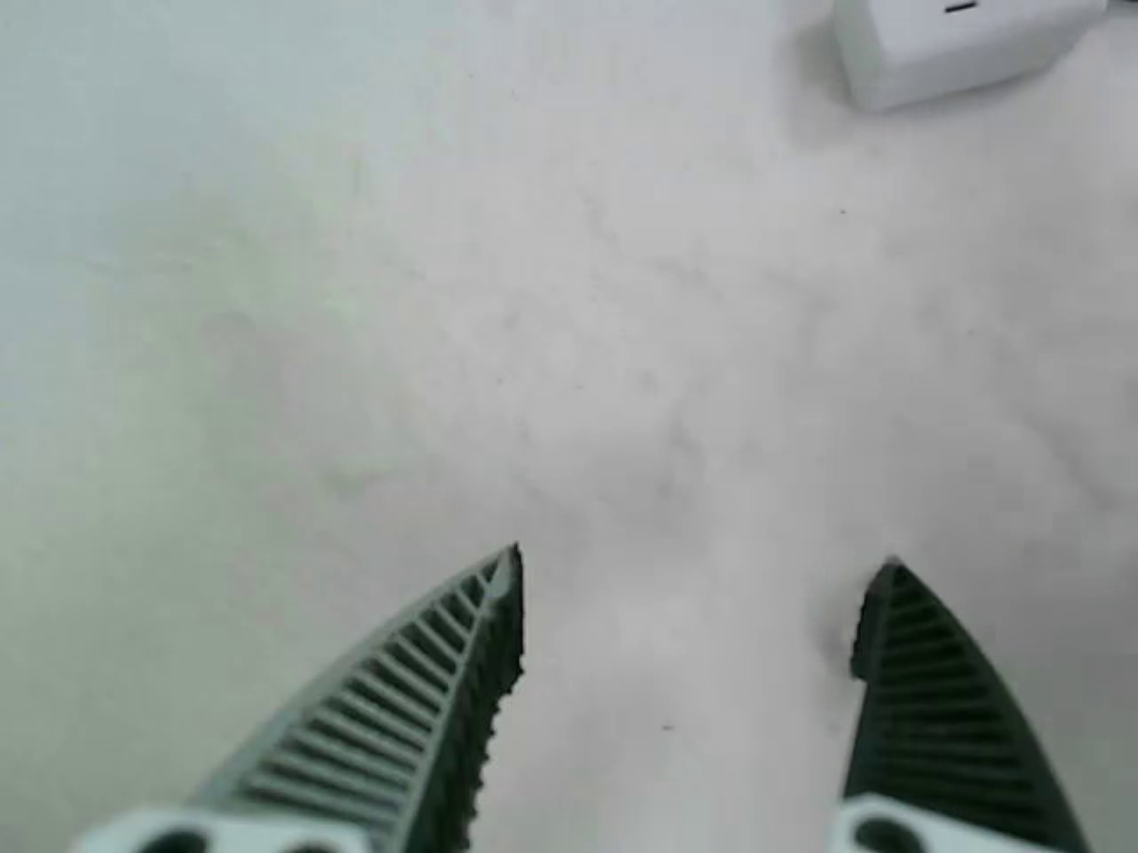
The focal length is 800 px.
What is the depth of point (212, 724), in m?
0.183
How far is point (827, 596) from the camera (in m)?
0.169
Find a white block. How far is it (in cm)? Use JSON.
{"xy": [962, 39], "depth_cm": 16.6}
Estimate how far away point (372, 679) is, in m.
0.093
